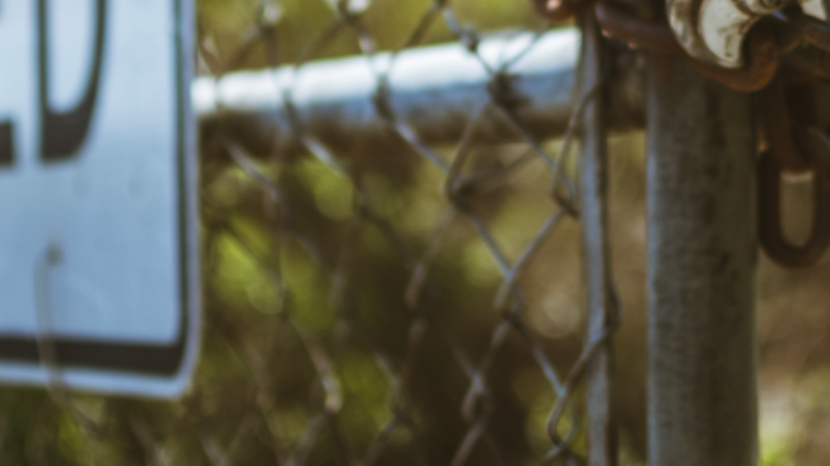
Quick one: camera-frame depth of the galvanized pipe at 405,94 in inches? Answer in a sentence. The galvanized pipe at 405,94 is at a depth of 29.3 in.
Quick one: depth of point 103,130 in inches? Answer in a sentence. Point 103,130 is at a depth of 32.0 in.
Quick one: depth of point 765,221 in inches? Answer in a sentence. Point 765,221 is at a depth of 25.2 in.
